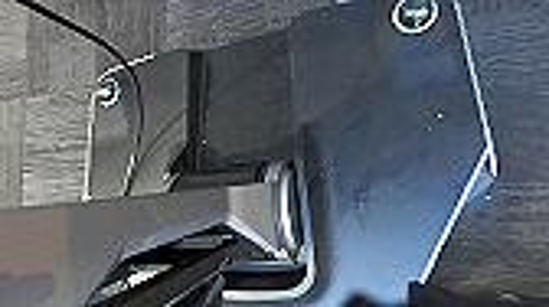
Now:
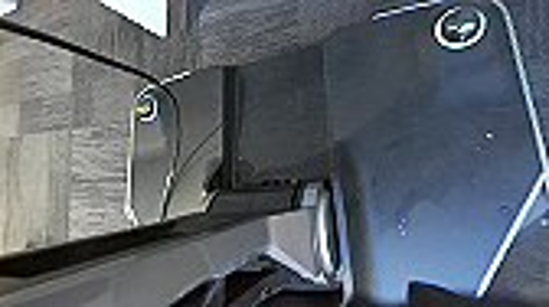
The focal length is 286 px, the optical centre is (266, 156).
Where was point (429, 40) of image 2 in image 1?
[387, 25]
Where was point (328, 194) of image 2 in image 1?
[292, 172]
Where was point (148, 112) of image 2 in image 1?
[109, 96]
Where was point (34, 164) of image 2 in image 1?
out of view
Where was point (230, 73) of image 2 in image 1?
[196, 57]
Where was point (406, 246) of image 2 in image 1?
[365, 222]
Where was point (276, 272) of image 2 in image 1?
[237, 243]
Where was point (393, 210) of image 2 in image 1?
[354, 188]
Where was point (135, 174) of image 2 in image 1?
[95, 162]
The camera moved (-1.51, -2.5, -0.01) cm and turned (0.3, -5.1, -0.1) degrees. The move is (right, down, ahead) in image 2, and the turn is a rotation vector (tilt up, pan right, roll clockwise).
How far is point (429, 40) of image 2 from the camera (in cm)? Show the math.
Same point in image 1: (387, 25)
Lens distortion: small
Without the rotation = (387, 25) rotated by (-0.3, 5.1, 0.1) degrees = (418, 21)
Parallax in y = 21 − 40 = -19 px
Pixels from centre = 21 − 156 = -135 px
Depth = (focal length × move down − pixels from centre × move ahead) / parallax = (286 × (-2.5) − (-135) × (-0.01)) / (-19) = (-715 − 1.35) / (-19) = -716.35 / (-19) = 37.7 cm
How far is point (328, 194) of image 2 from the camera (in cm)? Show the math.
Same point in image 1: (292, 172)
Lens distortion: small
Without the rotation = (292, 172) rotated by (-0.3, 5.1, 0.1) degrees = (318, 174)
Parallax in y = 174 − 194 = -20 px
Pixels from centre = 174 − 156 = 18 px
Depth = (focal length × move down − pixels from centre × move ahead) / parallax = (286 × (-2.5) − 18 × (-0.01)) / (-20) = (-715 − (-0.18)) / (-20) = -714.82 / (-20) = 35.7 cm
